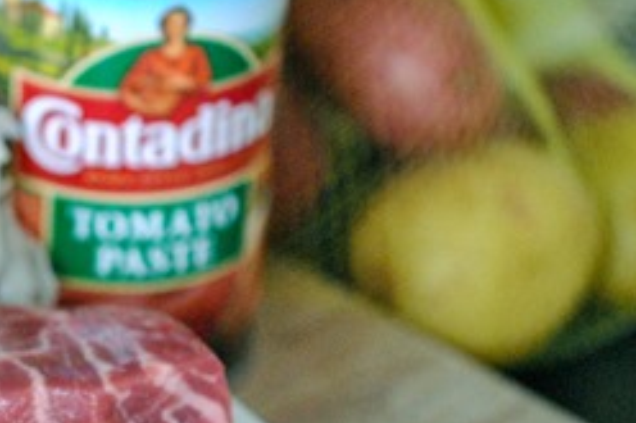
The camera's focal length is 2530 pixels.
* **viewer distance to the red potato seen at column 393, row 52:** 18.0 inches
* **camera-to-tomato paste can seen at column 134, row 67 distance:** 15.8 inches
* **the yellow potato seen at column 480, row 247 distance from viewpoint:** 17.7 inches
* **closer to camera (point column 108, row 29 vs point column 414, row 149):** Point column 108, row 29
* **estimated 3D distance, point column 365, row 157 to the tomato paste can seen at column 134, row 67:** 3.2 inches
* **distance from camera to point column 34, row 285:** 16.5 inches
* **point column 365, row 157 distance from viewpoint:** 18.4 inches
